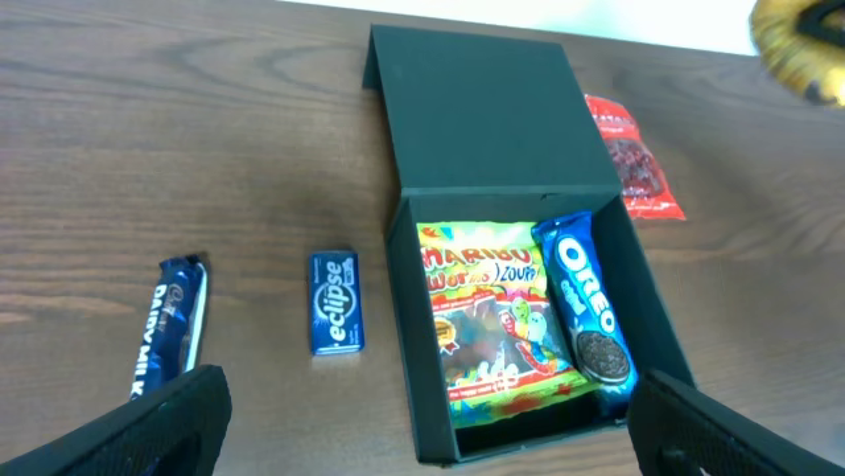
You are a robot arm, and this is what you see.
Query: Give the position of the lid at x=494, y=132 in the camera frame (x right, y down, z forward), in cm.
Result: 5.8, -8.9, 36.2
Query: The blue packet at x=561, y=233's position minus the fingertip position, in camera axes x right, y down, z forward, units of cm: what is it?
Result: 12.3, -3.9, 28.9
